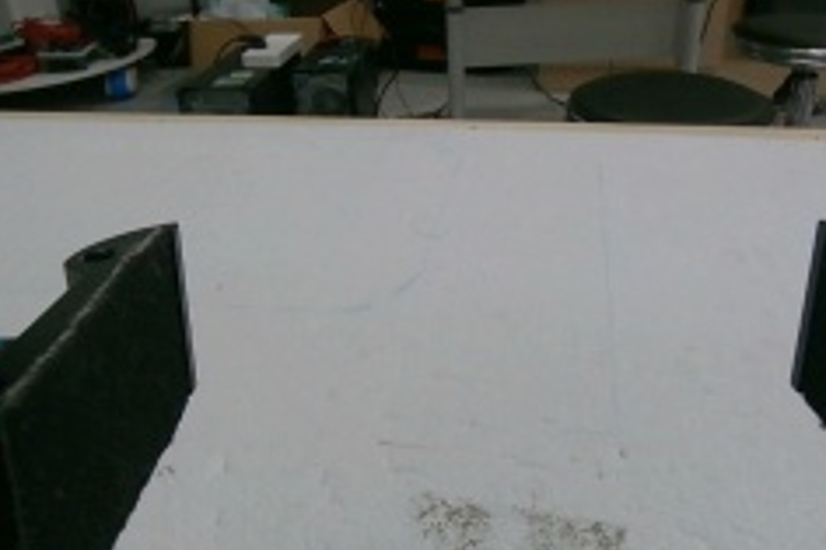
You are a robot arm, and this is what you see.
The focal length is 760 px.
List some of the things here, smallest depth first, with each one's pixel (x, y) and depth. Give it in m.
- black round stool: [656, 96]; 1.238 m
- red object: [40, 33]; 2.769 m

